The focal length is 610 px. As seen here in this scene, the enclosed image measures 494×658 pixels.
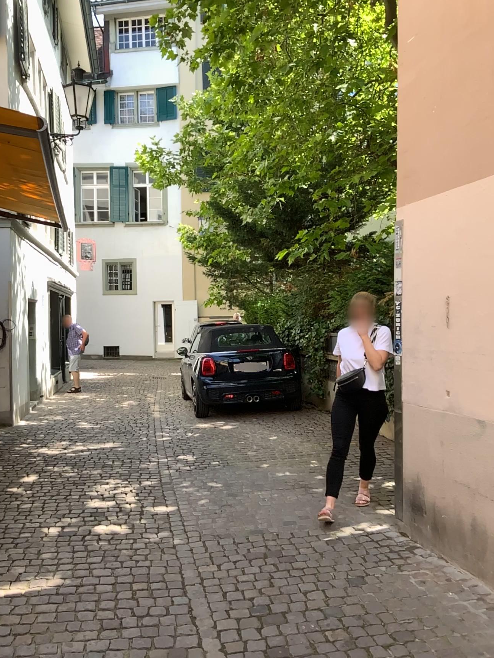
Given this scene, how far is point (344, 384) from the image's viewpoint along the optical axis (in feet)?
14.6

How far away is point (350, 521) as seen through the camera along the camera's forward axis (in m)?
4.26

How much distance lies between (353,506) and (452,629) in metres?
1.75

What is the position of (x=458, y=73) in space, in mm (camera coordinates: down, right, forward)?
(-1424, 1180, 3427)

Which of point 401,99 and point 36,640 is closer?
point 36,640

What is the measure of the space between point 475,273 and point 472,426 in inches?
33.1

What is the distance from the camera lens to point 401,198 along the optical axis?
160 inches

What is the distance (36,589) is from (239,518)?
1583mm

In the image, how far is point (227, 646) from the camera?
2.71 m

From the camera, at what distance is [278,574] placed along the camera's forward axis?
11.3ft

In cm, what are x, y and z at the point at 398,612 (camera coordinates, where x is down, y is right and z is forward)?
(138, 74, 296)

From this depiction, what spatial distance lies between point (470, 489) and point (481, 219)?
1473mm

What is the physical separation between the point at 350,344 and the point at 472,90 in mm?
1897

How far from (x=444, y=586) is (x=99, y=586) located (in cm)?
185

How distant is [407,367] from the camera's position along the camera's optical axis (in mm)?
3972

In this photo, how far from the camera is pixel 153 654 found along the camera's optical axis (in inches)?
104

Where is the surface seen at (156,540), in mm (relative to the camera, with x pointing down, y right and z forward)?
(1396, -597, 3984)

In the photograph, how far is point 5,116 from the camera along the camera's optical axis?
3.85m

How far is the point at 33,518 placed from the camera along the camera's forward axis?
4423 mm
